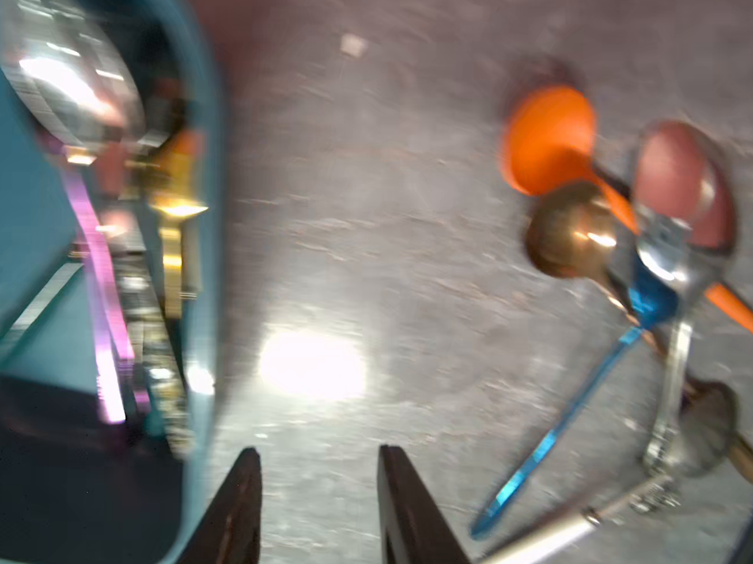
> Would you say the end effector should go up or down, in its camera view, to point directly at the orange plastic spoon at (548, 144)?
up
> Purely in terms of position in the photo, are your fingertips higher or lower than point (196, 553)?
higher
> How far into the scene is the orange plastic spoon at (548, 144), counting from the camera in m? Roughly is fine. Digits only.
0.17
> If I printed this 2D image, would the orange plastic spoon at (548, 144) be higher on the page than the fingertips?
yes
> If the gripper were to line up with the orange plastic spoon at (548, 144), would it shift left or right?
right
